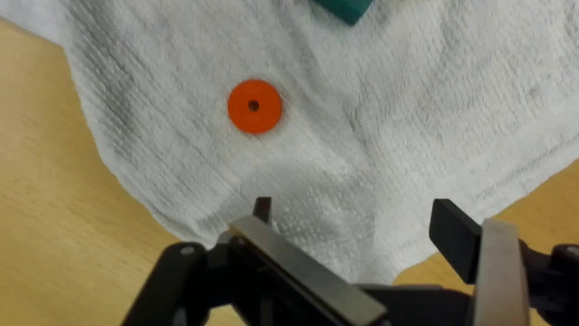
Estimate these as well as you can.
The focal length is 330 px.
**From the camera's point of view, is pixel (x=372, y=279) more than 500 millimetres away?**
no

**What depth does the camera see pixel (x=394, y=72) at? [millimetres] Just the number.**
227

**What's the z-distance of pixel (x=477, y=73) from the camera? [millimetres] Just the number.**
230

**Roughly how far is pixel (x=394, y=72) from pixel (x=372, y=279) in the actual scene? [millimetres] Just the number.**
151

